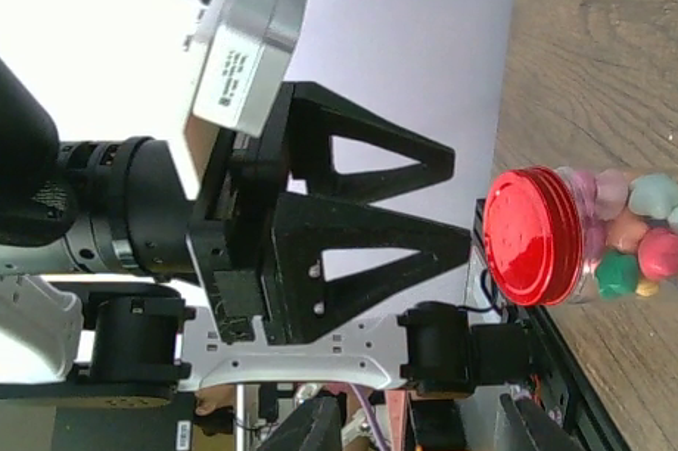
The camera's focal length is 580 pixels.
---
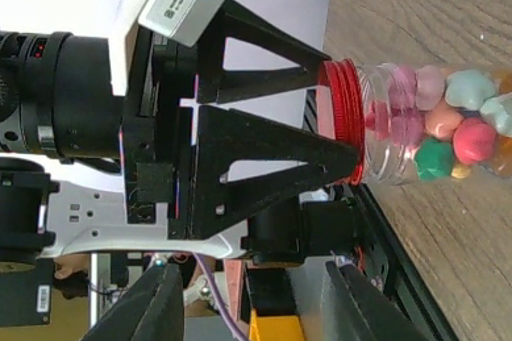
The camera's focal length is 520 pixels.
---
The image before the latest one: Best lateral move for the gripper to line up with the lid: right.
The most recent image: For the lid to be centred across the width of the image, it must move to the left.
